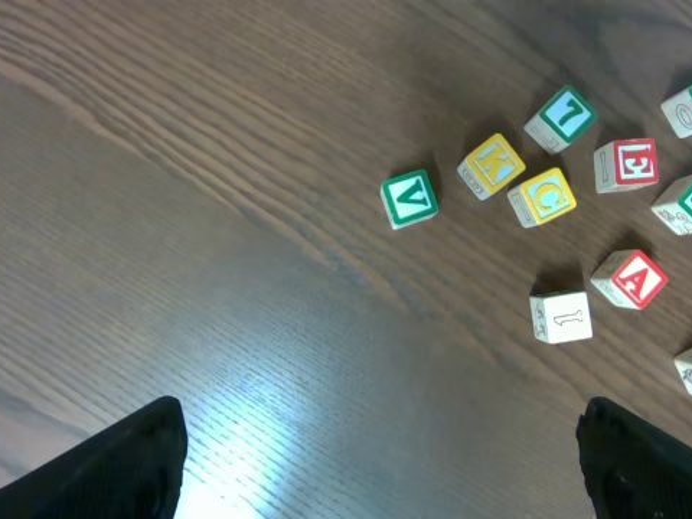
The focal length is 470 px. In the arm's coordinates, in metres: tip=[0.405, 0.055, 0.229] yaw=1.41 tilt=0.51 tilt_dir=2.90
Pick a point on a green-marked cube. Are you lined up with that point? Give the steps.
Green-marked cube: at (408, 196)
Going straight down, the gripper lands at: (361, 325)
Gap right in the picture ~ 0.030 m
Gap up in the picture ~ 0.086 m
Picture right, in the arm's axes = (cos(yaw), sin(yaw)) = (cos(1.41), sin(1.41)) = (0.160, 0.987)
Picture up, in the arm's axes = (-sin(yaw), cos(yaw)) = (-0.987, 0.160)
Move = gap right * picture right + gap up * picture up = 0.030 * (0.160, 0.987) + 0.086 * (-0.987, 0.160) = (-0.080, 0.043) m
Goal = tip + move = (0.405, 0.055) + (-0.080, 0.043) = (0.325, 0.098) m
Length of the move = sqrt((-0.080)**2 + 0.043**2) = 0.091 m
Lined up (within 0.02 m)? 0.091 >= 0.02, so no
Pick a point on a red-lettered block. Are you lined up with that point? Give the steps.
Red-lettered block: at (629, 280)
Going straight down, the gripper lands at: (361, 325)
Gap right in the picture ~ 0.175 m
Gap up in the picture ~ 0.033 m
Picture right, in the arm's axes = (cos(yaw), sin(yaw)) = (cos(1.41), sin(1.41)) = (0.160, 0.987)
Picture up, in the arm's axes = (-sin(yaw), cos(yaw)) = (-0.987, 0.160)
Move = gap right * picture right + gap up * picture up = 0.175 * (0.160, 0.987) + 0.033 * (-0.987, 0.160) = (-0.005, 0.178) m
Goal = tip + move = (0.405, 0.055) + (-0.005, 0.178) = (0.400, 0.233) m
Length of the move = sqrt((-0.005)**2 + 0.178**2) = 0.178 m
Lined up (within 0.02 m)? 0.178 >= 0.02, so no
